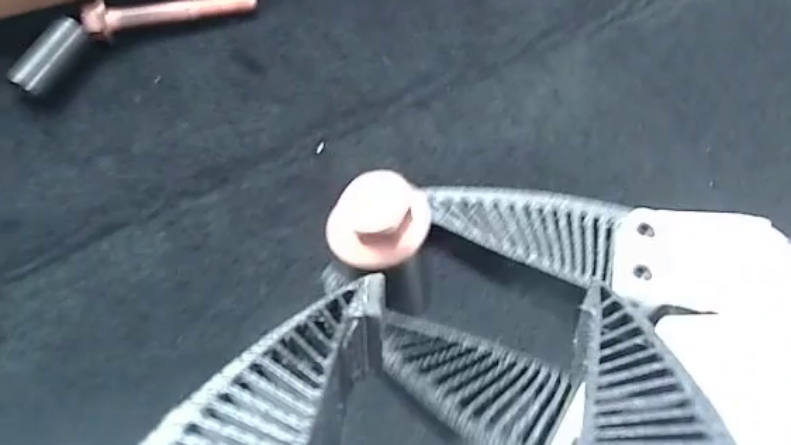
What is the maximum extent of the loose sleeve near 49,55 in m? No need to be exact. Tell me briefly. The longest measurement of the loose sleeve near 49,55 is around 0.04 m.
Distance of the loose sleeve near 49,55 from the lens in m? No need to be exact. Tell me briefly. The loose sleeve near 49,55 has a depth from the camera of 0.27 m.
